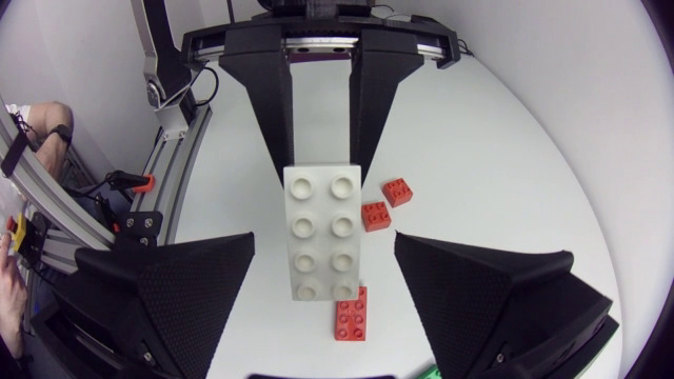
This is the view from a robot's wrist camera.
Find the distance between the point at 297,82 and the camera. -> 54.2cm.
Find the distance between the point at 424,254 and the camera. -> 8.3cm.
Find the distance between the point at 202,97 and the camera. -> 52.1cm.
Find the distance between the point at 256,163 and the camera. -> 38.0cm.
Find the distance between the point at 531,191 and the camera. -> 34.2cm.
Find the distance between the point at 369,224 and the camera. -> 29.5cm.
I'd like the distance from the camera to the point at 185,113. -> 36.9cm.
